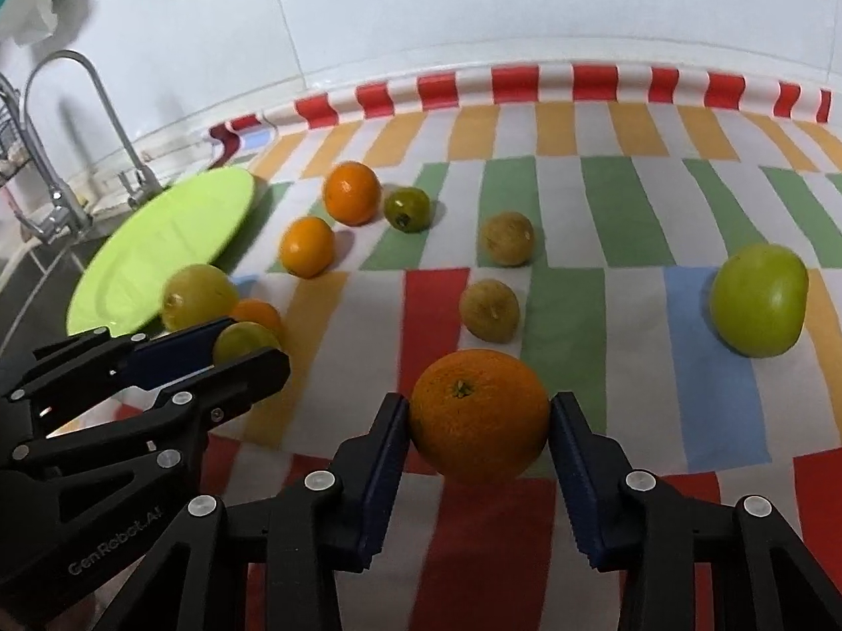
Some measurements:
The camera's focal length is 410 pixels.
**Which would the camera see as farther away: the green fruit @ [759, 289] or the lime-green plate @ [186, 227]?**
The lime-green plate

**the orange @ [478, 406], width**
3.8 cm

